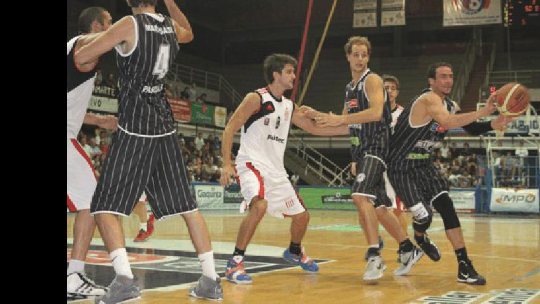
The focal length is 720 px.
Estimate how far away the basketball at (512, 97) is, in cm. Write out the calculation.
Edge pixels: (494, 99), (530, 99)
Actual size ~ 29.9 cm
Size in pixels = 530 - 494 = 36 px
Distance = focal length * actual size / size in pixels = 720 * 29.9 / 36 = 598.0 cm
